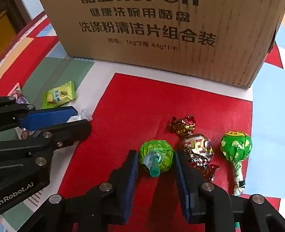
Along the viewing direction, how far away is the surface at column 171, row 194, in millimetres? Tell me briefly.
Maybe 120 mm.
Along the viewing direction, how far away is the surface at column 267, row 25, in millimetres? Tell me briefly.
Maybe 81 mm.
Along the viewing direction, how far away is the green lollipop at column 156, row 156, in millimetres? Tell me briefly.
Maybe 110 mm.
Along the viewing direction, how far away is the white wrapper at column 85, row 114, in millimetres? Tell me briefly.
Maybe 162 mm.
Along the viewing direction, how far away is the surface at column 31, row 38, in millimetres? Tell me briefly.
Maybe 288 mm.
